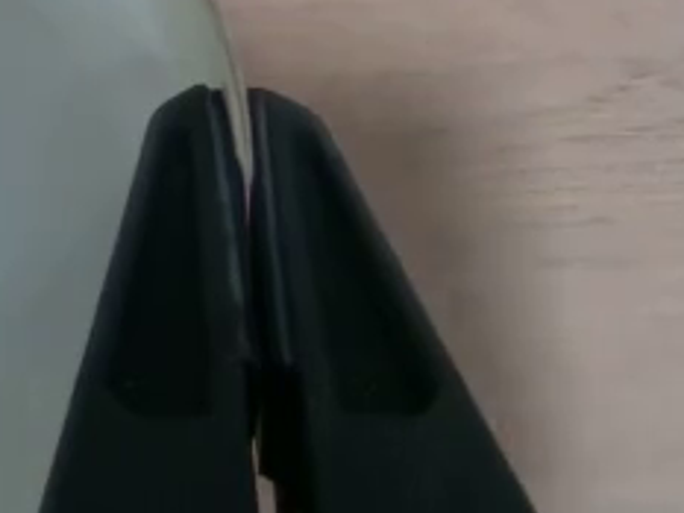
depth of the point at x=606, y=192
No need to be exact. ~0.16 metres
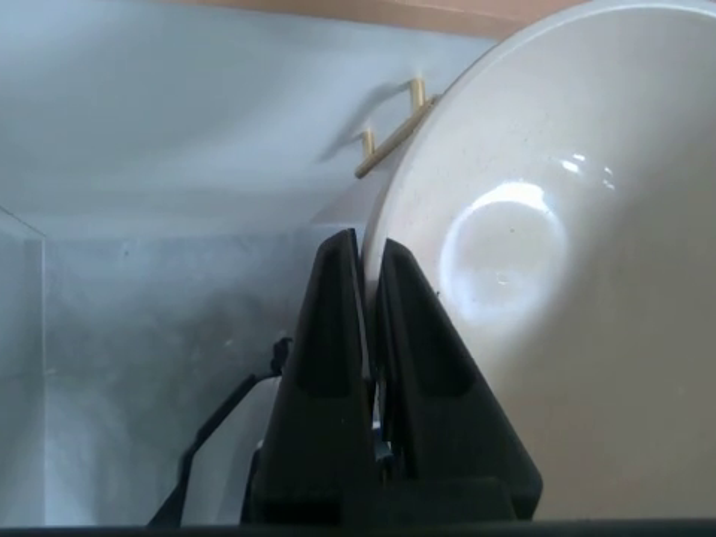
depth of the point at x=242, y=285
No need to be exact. ~0.92 metres
